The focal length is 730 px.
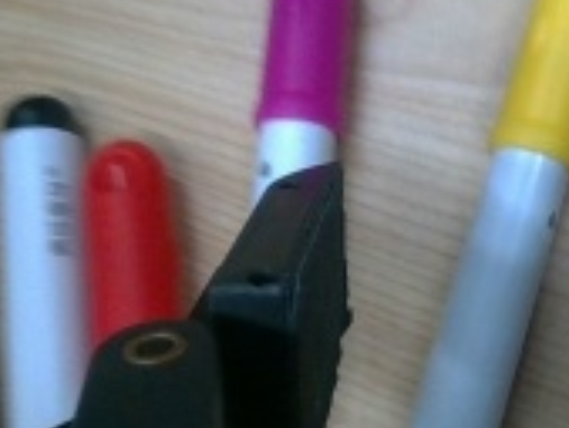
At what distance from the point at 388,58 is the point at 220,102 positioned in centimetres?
3.7

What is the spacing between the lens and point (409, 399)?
0.437 ft

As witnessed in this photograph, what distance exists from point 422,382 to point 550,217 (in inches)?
1.43

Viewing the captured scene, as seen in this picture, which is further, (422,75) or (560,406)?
(422,75)

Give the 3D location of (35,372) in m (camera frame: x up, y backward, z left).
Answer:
(-0.028, -0.141, 0.043)

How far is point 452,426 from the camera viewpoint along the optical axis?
4.64 inches

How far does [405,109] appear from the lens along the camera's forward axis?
147mm

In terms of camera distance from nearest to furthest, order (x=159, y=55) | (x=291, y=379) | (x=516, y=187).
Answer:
(x=291, y=379), (x=516, y=187), (x=159, y=55)

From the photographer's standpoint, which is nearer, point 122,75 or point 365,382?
point 365,382

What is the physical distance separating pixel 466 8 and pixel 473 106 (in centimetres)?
2.2

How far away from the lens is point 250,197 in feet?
0.46

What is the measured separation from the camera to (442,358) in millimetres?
122

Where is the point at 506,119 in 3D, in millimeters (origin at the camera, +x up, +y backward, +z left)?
(17, -128, -40)

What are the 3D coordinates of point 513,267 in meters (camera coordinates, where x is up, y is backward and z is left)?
(-0.009, -0.121, -0.039)

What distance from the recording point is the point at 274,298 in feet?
0.24

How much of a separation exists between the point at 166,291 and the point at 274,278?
0.232ft

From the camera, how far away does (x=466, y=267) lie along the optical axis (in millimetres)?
125

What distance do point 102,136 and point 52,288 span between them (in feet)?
0.12

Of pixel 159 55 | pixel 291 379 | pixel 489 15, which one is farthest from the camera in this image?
pixel 159 55

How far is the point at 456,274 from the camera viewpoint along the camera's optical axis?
0.13m

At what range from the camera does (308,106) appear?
5.39 inches

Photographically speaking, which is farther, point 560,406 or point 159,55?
point 159,55

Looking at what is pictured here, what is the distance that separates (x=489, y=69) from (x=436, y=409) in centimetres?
6.8
